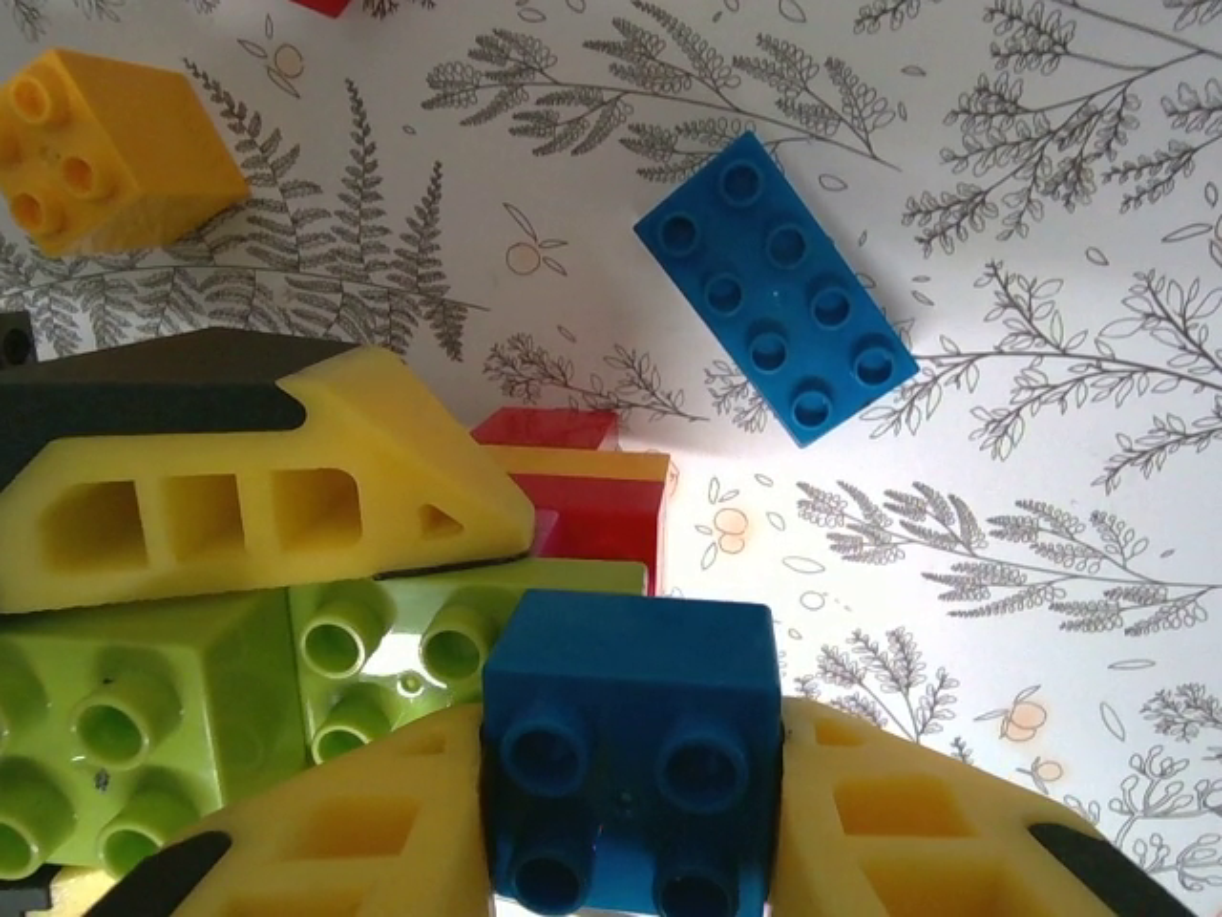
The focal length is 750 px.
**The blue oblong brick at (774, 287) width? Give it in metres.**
0.031 metres

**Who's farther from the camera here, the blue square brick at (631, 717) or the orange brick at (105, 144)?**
the orange brick

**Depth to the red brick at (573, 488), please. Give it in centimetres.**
13.4 centimetres

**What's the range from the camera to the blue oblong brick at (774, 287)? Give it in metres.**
0.161 metres

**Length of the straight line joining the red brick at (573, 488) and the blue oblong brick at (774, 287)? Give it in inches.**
2.6 inches

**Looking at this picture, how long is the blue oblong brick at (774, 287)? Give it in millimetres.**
62 millimetres

